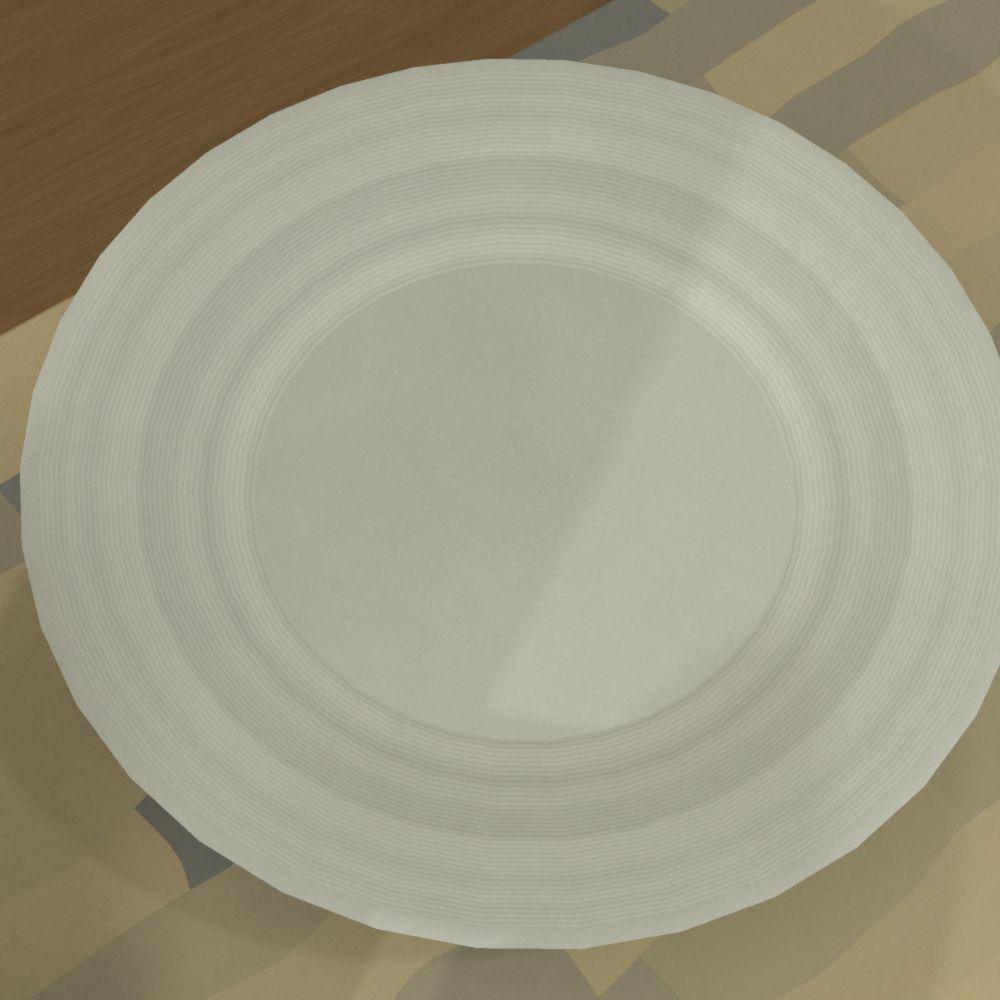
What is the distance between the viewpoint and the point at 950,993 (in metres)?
0.249

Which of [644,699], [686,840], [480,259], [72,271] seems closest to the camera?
[686,840]

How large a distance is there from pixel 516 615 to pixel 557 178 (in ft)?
0.317

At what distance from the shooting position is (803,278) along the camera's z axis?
300 millimetres

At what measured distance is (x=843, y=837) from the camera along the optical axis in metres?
0.239

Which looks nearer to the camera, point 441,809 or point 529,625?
point 441,809

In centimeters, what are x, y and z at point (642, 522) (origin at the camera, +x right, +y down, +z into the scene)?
(2.7, 0.4, 28.4)

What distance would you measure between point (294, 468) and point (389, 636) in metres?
0.040

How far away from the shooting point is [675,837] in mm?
245

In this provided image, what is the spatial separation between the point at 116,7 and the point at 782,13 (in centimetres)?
141.1

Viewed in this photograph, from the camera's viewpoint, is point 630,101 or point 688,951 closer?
point 688,951

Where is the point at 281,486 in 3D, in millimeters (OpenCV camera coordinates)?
(-42, -3, 286)

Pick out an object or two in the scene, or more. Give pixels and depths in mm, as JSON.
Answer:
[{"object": "plate", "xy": [521, 504], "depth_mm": 285}]

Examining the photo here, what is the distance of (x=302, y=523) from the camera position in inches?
11.13

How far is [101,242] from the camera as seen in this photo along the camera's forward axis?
4.810 ft

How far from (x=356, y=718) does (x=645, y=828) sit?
0.054 meters

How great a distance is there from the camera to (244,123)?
1.538 m

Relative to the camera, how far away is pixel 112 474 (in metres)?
0.274
